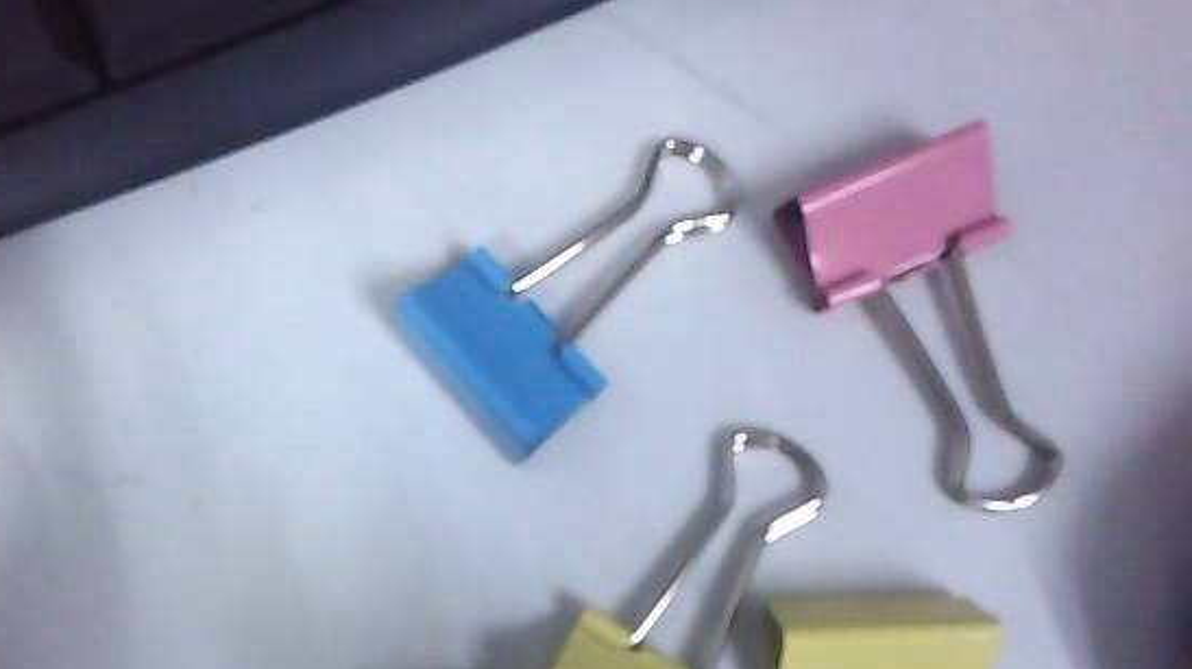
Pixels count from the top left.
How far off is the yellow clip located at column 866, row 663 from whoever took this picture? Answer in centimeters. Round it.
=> That's 12 centimeters.
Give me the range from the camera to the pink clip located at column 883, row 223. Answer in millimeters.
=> That's 127 millimeters.
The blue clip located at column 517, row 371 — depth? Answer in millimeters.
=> Maybe 127 millimeters.
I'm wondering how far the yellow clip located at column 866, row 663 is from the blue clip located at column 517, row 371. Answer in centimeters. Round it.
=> I get 6 centimeters.
